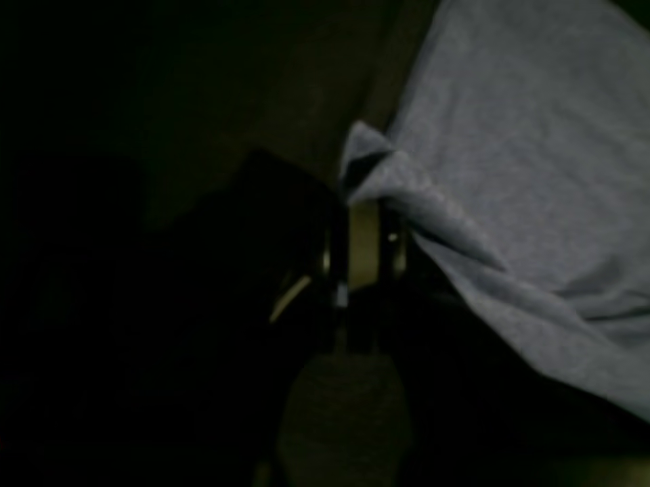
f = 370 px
(1) depth from camera for point x=138, y=78
In cm, please.
Solution: 20.5
(2) depth from camera for point x=175, y=32
In cm, please.
Solution: 21.8
(3) depth from camera for point x=189, y=130
In cm, please.
Solution: 20.5
(4) depth from camera for point x=205, y=68
In cm, please.
Solution: 21.7
(5) depth from camera for point x=191, y=98
In cm, please.
Solution: 21.0
